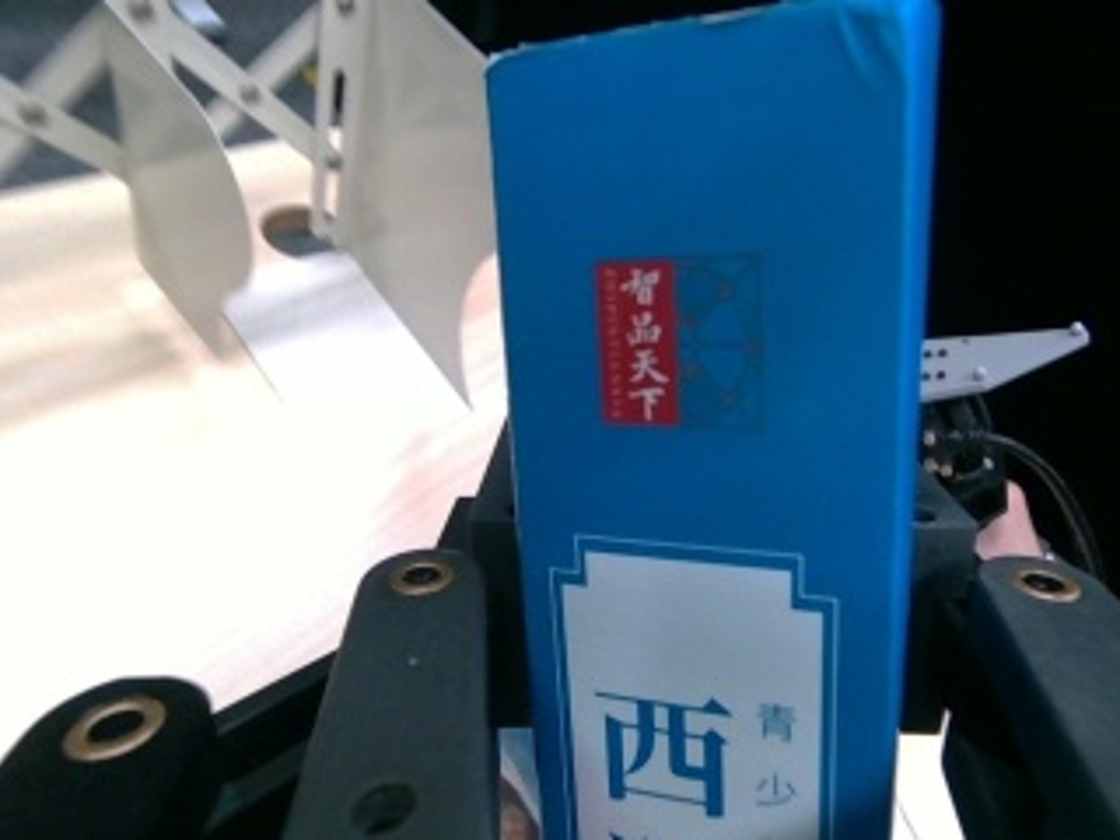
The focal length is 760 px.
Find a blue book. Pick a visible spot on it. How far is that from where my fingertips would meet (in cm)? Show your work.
Where the fingertips would meet: pixel (690, 463), depth ≈ 11.2 cm
Blue book: pixel (712, 141), depth ≈ 6.0 cm
Ahead = object depth - fingertip depth = 6.0 - 11.2 = -5.2 cm
Right of the fingertips ≈ -0.3 cm
Down from the fingertips ≈ -2.9 cm
Distance = sqrt(ahead^2 + right^2 + down^2) = sqrt((-5.2)^2 + (-0.3)^2 + (-2.9)^2) = 6.0 cm
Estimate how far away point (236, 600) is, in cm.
31.0
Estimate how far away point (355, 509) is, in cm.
35.4
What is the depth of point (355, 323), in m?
0.42
